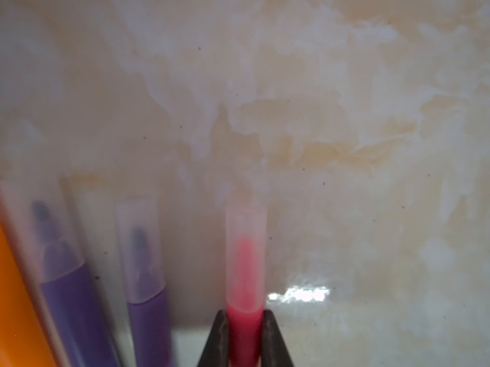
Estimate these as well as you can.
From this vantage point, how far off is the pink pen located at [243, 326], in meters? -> About 0.080 meters from the camera.
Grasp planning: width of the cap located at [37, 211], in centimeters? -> Looks like 2.3 centimeters.
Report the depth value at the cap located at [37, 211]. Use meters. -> Depth: 0.087 meters.
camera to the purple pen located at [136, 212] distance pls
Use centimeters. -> It's roughly 9.1 centimeters from the lens.
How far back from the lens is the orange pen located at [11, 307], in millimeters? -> The camera is 85 millimeters from the orange pen located at [11, 307].
